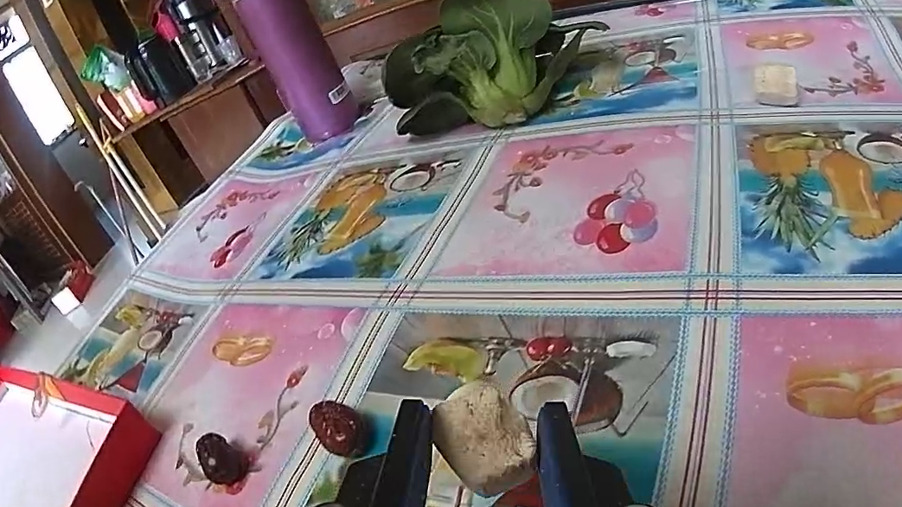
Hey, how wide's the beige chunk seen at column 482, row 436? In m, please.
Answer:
About 0.020 meters.
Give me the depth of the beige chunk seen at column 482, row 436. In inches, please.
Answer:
About 4.6 inches.
